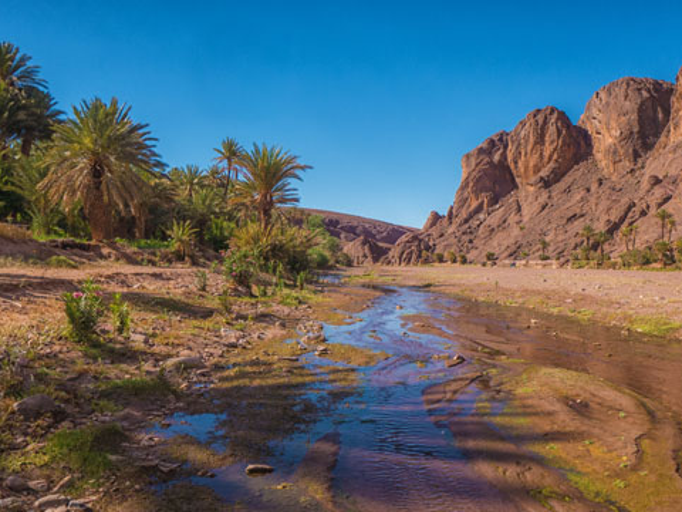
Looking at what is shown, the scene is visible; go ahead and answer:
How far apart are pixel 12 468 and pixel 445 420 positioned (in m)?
4.84

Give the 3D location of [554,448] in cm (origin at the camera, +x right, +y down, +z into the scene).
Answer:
(264, 237, 472)

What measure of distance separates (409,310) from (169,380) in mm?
13623

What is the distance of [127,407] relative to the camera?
5.39 metres

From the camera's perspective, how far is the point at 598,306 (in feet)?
55.0

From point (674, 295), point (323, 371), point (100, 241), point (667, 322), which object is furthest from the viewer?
point (100, 241)

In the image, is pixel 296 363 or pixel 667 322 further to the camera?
pixel 667 322

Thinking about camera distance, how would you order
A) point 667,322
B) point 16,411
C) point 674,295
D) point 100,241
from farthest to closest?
point 100,241
point 674,295
point 667,322
point 16,411

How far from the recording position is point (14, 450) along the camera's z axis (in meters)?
4.06

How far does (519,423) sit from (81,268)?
1527 cm

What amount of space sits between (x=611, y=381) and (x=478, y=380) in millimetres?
2658

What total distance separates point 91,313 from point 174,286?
23.1ft

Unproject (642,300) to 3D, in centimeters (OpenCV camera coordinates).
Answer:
(1329, 197, 1655)

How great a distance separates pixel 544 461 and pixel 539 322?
11.7m

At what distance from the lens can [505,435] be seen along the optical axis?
5.11 m

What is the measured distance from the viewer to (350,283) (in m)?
38.0

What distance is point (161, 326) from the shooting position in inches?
365

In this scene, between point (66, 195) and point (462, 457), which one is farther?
point (66, 195)

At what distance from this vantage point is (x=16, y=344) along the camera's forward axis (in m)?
6.16

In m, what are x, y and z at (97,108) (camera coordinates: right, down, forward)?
(-11.66, -7.10, 20.20)

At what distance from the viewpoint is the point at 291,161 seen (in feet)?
96.0

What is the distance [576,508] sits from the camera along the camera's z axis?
11.7 ft

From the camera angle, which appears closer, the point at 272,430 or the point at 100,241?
the point at 272,430
